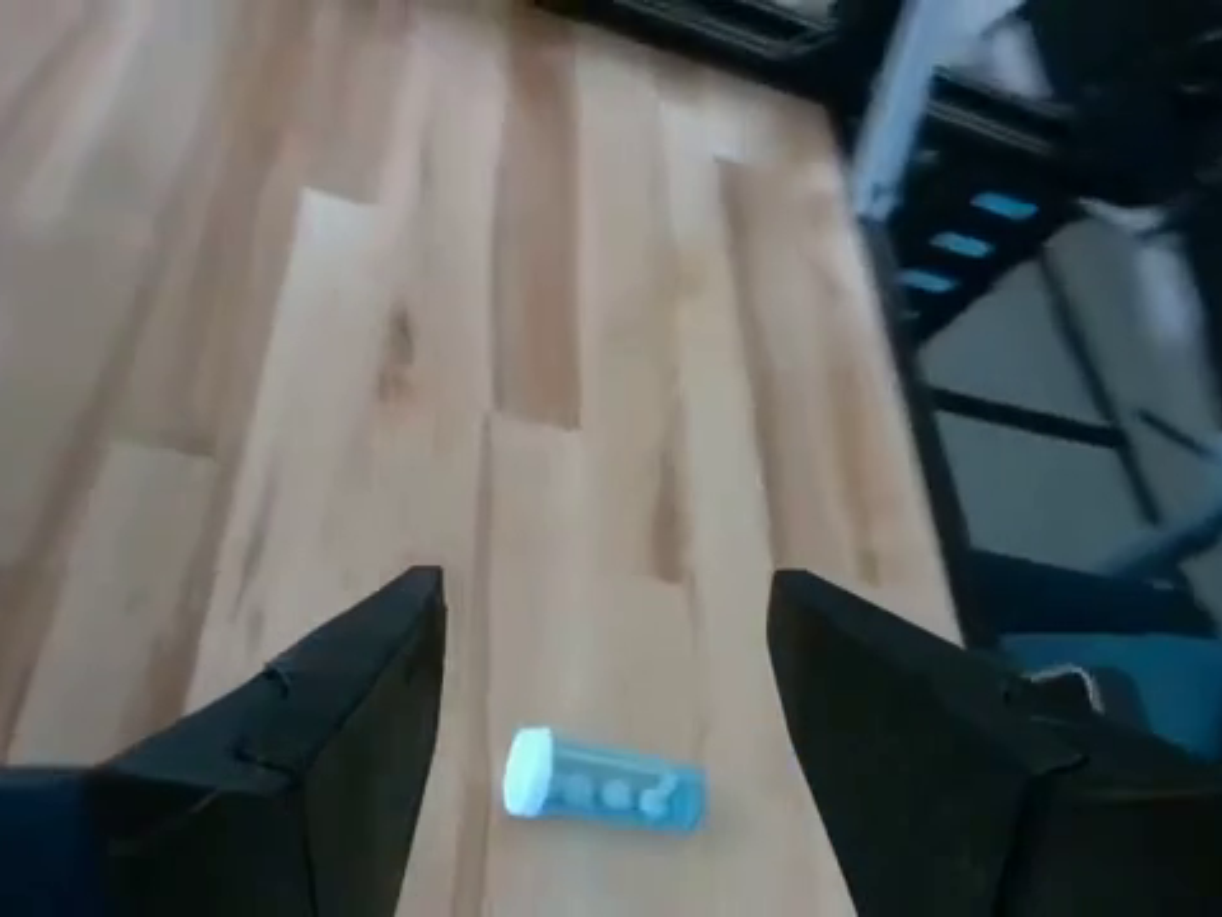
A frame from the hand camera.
the white cap depth from viewpoint = 26.7cm
measured depth of the translucent blue bottle = 27.3cm
width across the translucent blue bottle = 2.4cm
